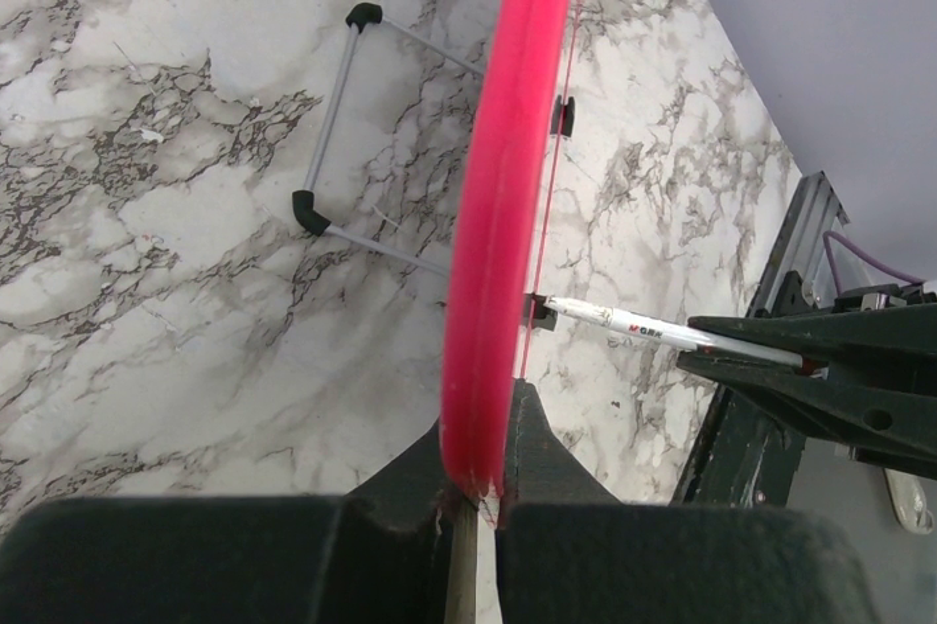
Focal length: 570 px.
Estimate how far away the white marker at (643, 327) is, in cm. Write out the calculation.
Real size ~ 11.3 cm
Endpoints: (544, 303), (800, 367)
Apparent size = sqrt((800 - 544)**2 + (367 - 303)**2) = 264 px
Depth = focal length * real size / apparent size = 570 * 11.3 / 264 = 24.4 cm
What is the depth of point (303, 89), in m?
0.31
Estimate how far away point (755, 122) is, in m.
0.70
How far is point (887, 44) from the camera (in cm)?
65.5
